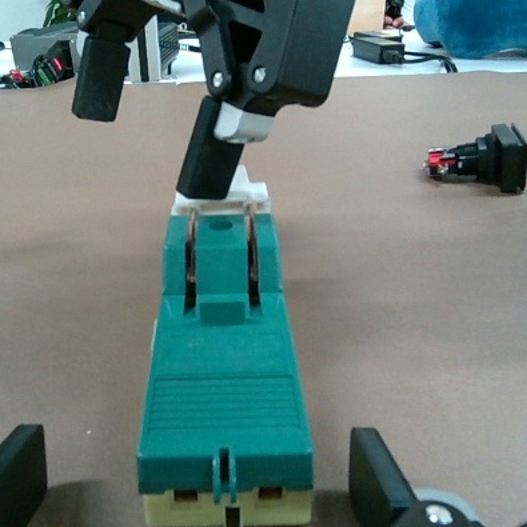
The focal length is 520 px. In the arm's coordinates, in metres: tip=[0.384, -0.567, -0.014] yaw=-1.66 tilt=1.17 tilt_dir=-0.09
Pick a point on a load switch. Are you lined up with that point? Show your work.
Load switch: pixel (223, 388)
Where the gripper would land if lowered vertically: (197, 456)
Error right in the picture ≈ 0.010 m
Error up in the picture ≈ -0.007 m, after correcting for the viewing angle (in raw pixels, the point is above the landing spot)
Picture right, in the arm's axes = (cos(yaw), sin(yaw)) = (cos(-1.66), sin(-1.66)) = (-0.089, -0.996)
Picture up, in the arm's axes = (-sin(yaw), cos(yaw)) = (0.996, -0.089)
Move = error right × picture right + error up × picture up = 0.010 × (-0.089, -0.996) + (-0.007) × (0.996, -0.089) = (-0.008, -0.009) m
Goal = tip + move = (0.384, -0.567) + (-0.008, -0.009) = (0.376, -0.576) m
Distance to move = √((-0.008)² + (-0.009)²) = 0.012 m
Lined up (within 0.02 m)? 0.012 < 0.02, so yes
